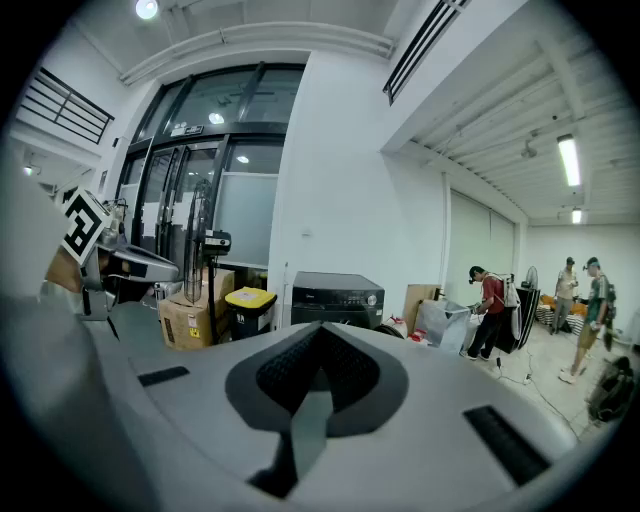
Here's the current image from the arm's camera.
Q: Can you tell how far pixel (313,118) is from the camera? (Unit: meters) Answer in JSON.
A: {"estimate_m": 1.56}
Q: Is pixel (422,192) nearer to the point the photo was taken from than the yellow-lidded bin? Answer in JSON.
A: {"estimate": false}
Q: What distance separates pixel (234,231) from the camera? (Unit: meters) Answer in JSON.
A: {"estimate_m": 1.85}
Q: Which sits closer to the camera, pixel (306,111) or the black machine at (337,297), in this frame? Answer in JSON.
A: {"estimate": "black machine at (337,297)"}
